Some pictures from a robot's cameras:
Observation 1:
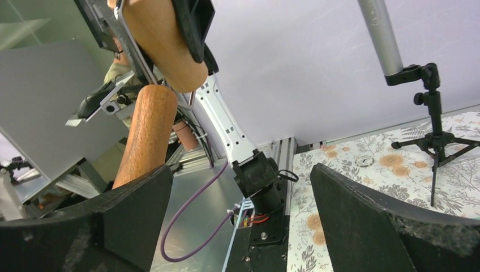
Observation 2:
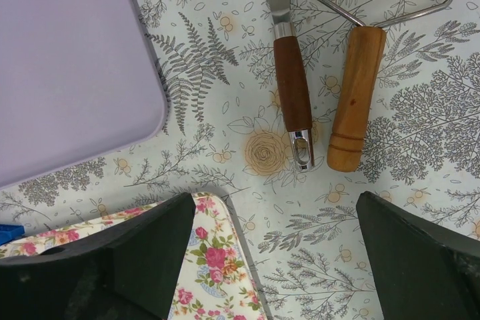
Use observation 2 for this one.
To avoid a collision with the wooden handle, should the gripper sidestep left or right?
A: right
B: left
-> B
